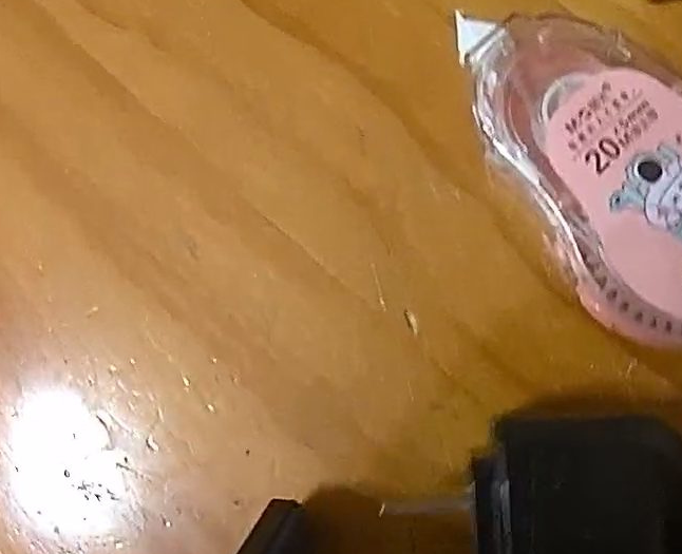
- Tell me which of the surface at (681,140) and the surface at (122,11) sits nearer to the lens.
[a] the surface at (681,140)
[b] the surface at (122,11)
- [a]
- Report the point-to-point distance between the surface at (644,469) and the surface at (12,76).
[a] 0.126 meters
[b] 0.177 meters
- [b]
- what is distance between the surface at (156,341) and the surface at (272,198)
[a] 0.019 meters
[b] 0.077 meters
[c] 0.039 meters
- [c]
- What's the range from the camera to the surface at (73,288)?
[a] 0.069 meters
[b] 0.016 meters
[c] 0.142 meters
[d] 0.034 meters
- [c]
- The surface at (12,76) — depth?
[a] 0.483 meters
[b] 0.158 meters
[c] 0.276 meters
- [b]
- Could you estimate how far the surface at (156,341) is from the camera?
[a] 1.246 meters
[b] 0.135 meters
[c] 0.283 meters
[d] 0.594 meters
- [b]
- camera to the surface at (272,198) distance pls
[a] 0.133 meters
[b] 0.215 meters
[c] 0.082 meters
[d] 0.348 meters
- [a]
- Work out how far the surface at (644,469) is from the camera's viewpoint.
[a] 0.087 meters
[b] 0.128 meters
- [a]
